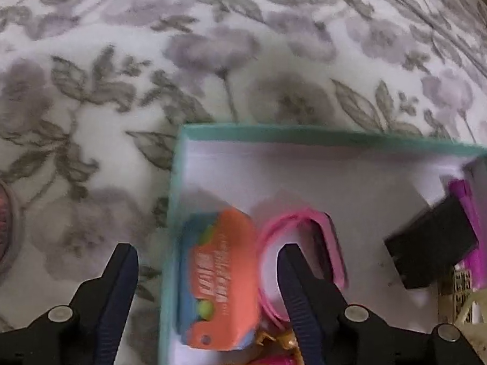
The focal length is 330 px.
Any idea how wide the orange-and-blue toy is?
A. 74mm
B. 39mm
C. 21mm
D. 11mm
B. 39mm
Find the depth of the teal-rimmed box.
A. 97mm
B. 184mm
B. 184mm
How far is the orange-and-blue toy from me, looking through this camera?
A. 148mm
B. 102mm
A. 148mm
Give me the direct distance from the black block located at column 429, row 248 to the orange-and-blue toy located at column 216, row 281.
A. 121mm
B. 73mm
C. 201mm
D. 333mm
A. 121mm
